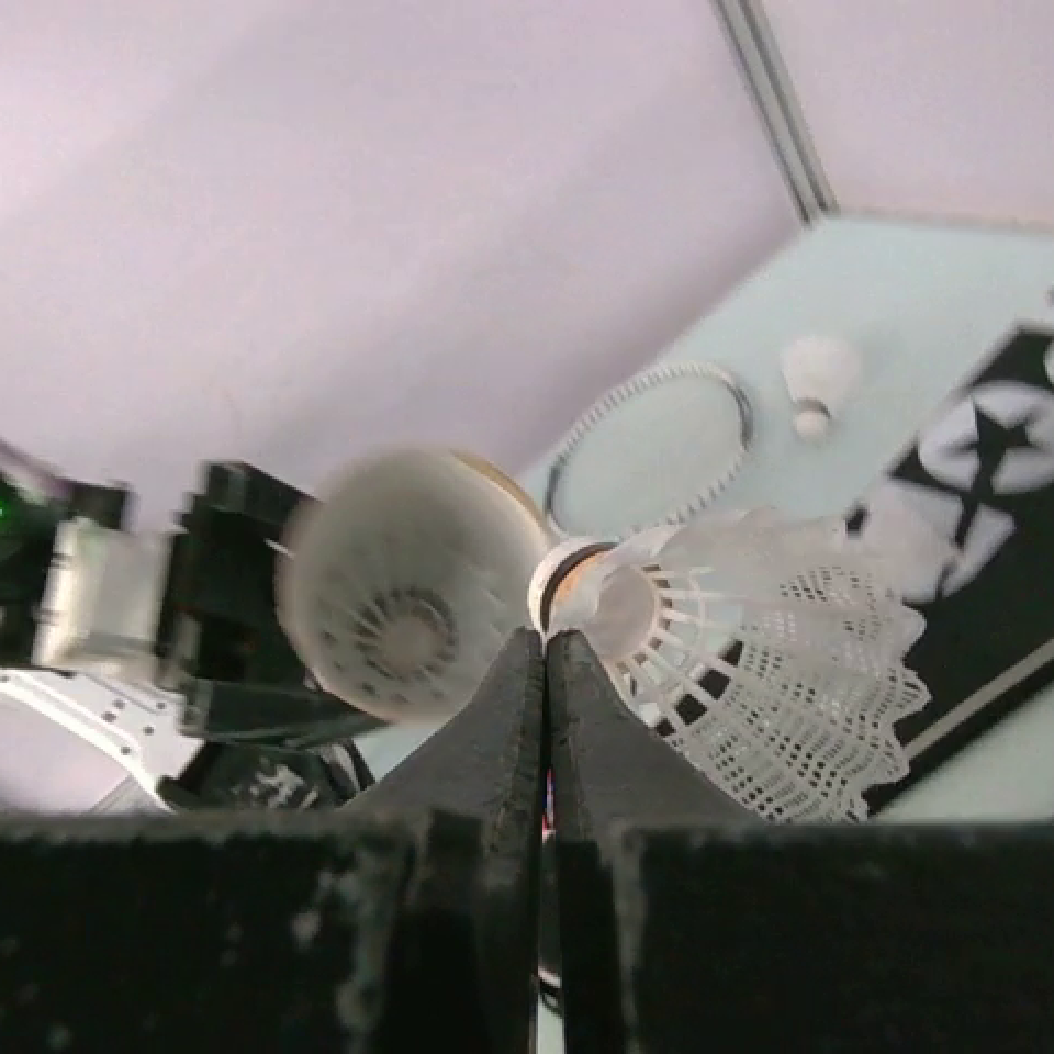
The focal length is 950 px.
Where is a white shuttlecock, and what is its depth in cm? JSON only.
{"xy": [824, 363], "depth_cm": 73.8}
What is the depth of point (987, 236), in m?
0.815
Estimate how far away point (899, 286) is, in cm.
82.8
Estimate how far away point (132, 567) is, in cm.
32.4
